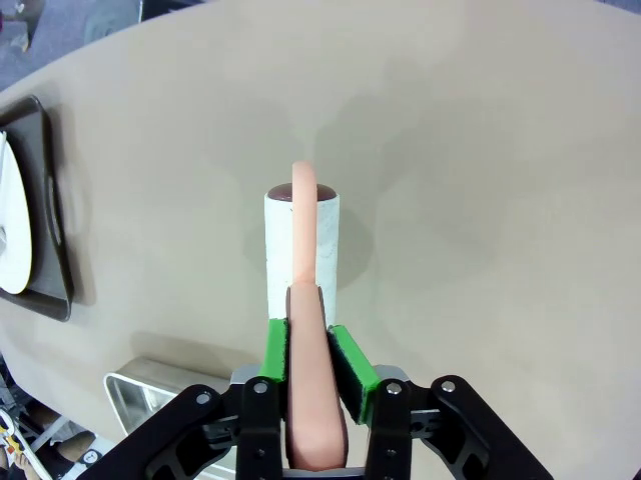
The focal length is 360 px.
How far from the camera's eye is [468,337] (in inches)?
11.14

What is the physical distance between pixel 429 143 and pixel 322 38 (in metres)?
0.11

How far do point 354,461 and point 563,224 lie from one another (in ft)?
1.05

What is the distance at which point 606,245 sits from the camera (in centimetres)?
22.9

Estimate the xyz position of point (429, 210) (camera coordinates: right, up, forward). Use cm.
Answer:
(7.9, 2.6, 26.1)

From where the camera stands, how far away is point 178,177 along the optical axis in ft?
1.00

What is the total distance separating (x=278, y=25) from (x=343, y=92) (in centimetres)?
7.6

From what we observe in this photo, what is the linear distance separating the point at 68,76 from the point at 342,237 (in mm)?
353

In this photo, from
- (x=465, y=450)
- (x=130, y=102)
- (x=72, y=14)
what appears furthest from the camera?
(x=72, y=14)

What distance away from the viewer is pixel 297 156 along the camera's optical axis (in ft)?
0.89

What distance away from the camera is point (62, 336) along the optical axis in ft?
1.46

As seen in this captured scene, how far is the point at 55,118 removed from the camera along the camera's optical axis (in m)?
0.32

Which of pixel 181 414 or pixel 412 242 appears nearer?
pixel 181 414

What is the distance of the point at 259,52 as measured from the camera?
25.3cm

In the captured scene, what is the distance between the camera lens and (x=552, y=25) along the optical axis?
0.19 m

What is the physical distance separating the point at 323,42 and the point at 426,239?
16.8cm

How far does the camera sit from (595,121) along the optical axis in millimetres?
205

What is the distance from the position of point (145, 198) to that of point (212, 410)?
282mm

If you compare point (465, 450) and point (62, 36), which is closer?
point (465, 450)

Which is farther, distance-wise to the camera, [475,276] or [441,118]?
[475,276]

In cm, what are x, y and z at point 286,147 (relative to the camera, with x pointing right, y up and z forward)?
(-2.8, 7.6, 27.2)

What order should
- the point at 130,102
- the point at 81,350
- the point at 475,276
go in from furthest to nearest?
the point at 81,350 → the point at 130,102 → the point at 475,276

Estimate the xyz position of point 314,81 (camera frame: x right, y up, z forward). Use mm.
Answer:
(-6, 122, 251)
